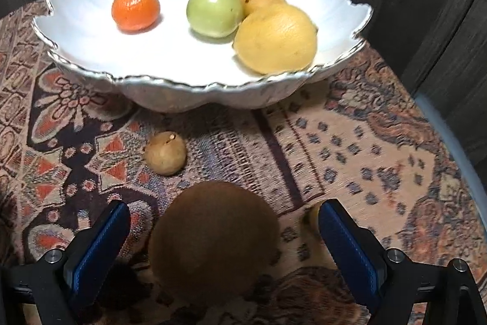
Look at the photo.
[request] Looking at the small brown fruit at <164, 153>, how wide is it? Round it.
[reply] 1 inch
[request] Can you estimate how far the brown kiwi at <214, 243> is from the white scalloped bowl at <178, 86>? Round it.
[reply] 3 inches
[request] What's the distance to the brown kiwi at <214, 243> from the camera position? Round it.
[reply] 4 inches
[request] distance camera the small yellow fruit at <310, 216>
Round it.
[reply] 5 inches
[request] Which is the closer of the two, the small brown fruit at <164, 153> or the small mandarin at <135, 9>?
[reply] The small brown fruit
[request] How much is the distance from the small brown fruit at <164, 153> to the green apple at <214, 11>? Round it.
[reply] 5 inches
